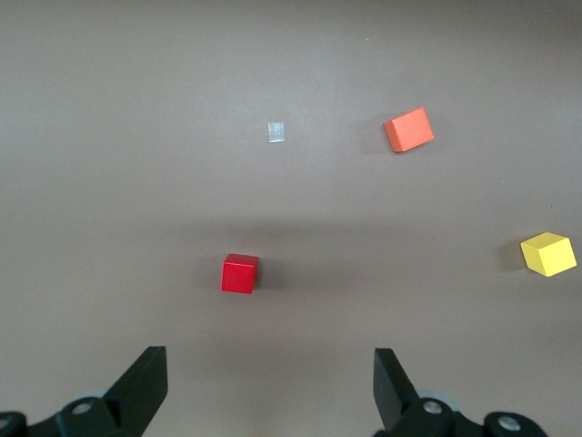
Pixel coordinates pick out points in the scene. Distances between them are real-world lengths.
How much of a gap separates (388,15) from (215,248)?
0.451m

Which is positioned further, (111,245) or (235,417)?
(235,417)

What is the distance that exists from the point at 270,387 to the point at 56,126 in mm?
566

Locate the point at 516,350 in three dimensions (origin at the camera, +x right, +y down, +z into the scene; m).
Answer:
(0.400, 0.230, 0.626)

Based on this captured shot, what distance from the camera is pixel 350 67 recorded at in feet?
1.762

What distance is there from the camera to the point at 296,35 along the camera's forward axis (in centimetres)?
52.8

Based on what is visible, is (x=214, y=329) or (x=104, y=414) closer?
(x=104, y=414)

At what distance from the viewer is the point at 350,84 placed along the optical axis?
21.30 inches

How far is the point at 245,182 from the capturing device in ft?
1.865

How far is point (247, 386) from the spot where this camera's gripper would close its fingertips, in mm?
532

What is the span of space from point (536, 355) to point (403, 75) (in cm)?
54.4

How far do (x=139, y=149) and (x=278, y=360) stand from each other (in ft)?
1.401

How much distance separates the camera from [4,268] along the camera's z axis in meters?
0.592

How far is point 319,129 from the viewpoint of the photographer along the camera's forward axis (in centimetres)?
55.4

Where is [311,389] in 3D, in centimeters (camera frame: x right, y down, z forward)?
(3.2, 30.3, 63.8)

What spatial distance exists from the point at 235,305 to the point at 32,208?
37.0 centimetres

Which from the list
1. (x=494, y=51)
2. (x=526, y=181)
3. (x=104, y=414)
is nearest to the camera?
(x=104, y=414)

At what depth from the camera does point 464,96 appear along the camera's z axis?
21.47 inches

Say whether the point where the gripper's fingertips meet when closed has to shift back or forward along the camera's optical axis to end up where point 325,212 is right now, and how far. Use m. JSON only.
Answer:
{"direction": "forward", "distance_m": 0.414}

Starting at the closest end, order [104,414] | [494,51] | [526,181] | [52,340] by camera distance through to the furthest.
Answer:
[104,414]
[494,51]
[526,181]
[52,340]

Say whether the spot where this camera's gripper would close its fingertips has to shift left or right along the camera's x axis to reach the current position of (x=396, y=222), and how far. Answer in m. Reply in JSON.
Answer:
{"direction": "right", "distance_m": 0.181}

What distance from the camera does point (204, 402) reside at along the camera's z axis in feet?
2.106

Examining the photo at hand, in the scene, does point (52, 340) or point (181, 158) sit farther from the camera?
point (52, 340)

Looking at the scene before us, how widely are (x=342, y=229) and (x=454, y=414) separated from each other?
0.485 m

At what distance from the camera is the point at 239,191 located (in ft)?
1.873

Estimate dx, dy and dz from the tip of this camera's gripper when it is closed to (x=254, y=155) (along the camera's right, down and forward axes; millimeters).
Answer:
(-53, -169, 396)

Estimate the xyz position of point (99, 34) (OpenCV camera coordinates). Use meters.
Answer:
(-0.293, -0.283, 0.526)
